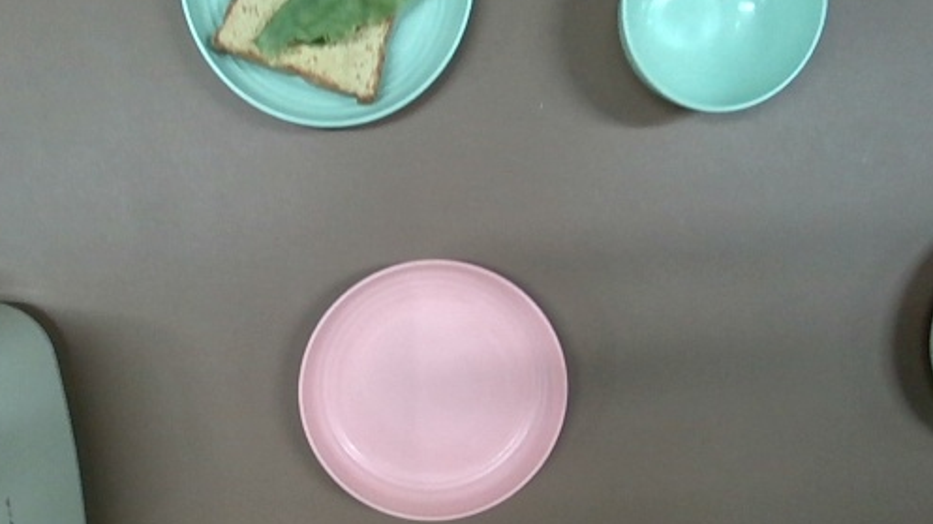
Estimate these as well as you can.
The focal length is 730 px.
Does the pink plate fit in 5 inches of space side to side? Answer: nope
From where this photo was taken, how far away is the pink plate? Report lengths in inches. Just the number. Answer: 21.9
